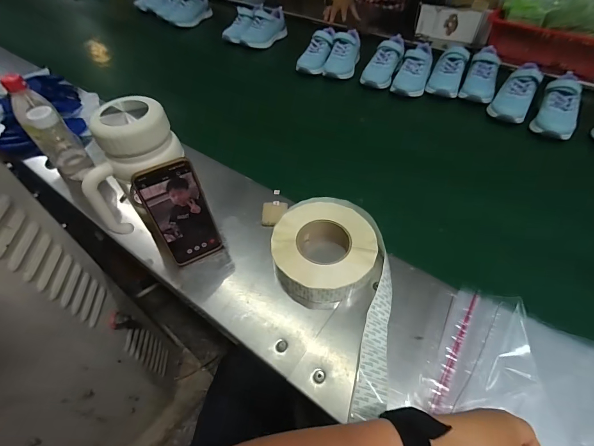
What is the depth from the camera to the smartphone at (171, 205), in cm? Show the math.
Opposite edges: (155, 166), (197, 260)
True span across the view ≈ 14.6 cm
Span in the image = √((197 - 155)² + (260 - 166)²) = 103 px
Focal length ≈ 310 px
Distance = focal length · true span / span in the image = 310 · 14.6 / 103 = 43.9 cm
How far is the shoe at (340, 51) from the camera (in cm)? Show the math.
Opposite edges: (353, 29), (335, 78)
True span across the view ≈ 15.1 cm
Span in the image = √((353 - 335)² + (78 - 29)²) = 52 px
Distance = focal length · true span / span in the image = 310 · 15.1 / 52 = 90.0 cm
